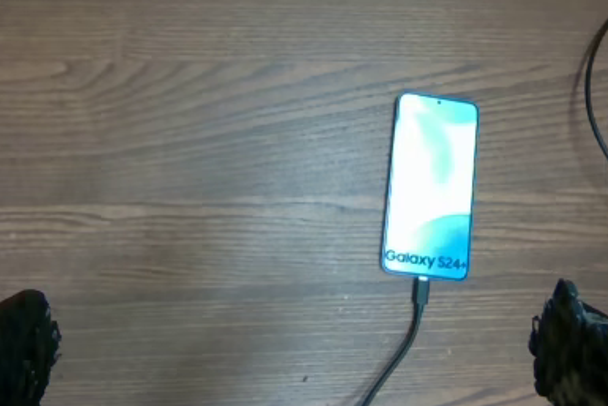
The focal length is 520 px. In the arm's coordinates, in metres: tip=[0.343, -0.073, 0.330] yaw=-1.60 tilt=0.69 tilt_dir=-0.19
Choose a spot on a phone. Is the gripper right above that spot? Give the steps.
Phone: pixel (431, 180)
Where the gripper would land: (249, 268)
Gap right in the image ≈ 0.155 m
Gap up in the image ≈ 0.076 m
Image right, in the arm's axes = (cos(yaw), sin(yaw)) = (cos(-1.60), sin(-1.60)) = (-0.029, -1.000)
Image up, in the arm's axes = (-sin(yaw), cos(yaw)) = (1.000, -0.029)
Move = gap right · image right + gap up · image up = 0.155 · (-0.029, -1.000) + 0.076 · (1.000, -0.029) = (0.072, -0.157) m
Target = tip + move = (0.343, -0.073) + (0.072, -0.157) = (0.415, -0.230) m
Length of the move = √(0.072² + (-0.157)²) = 0.173 m
Lined up (within 0.02 m)? 0.173 ≥ 0.02, so no
